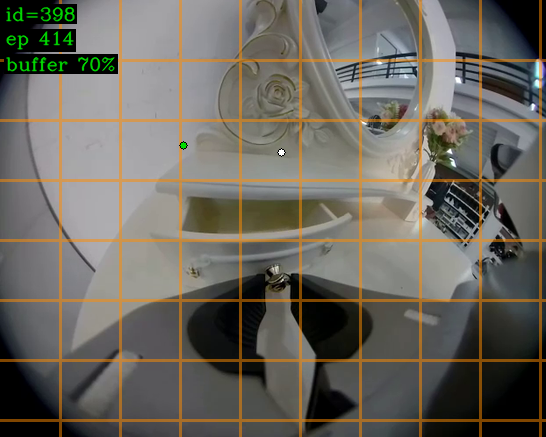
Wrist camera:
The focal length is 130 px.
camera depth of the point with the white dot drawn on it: 216 mm
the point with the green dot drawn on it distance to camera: 197 mm
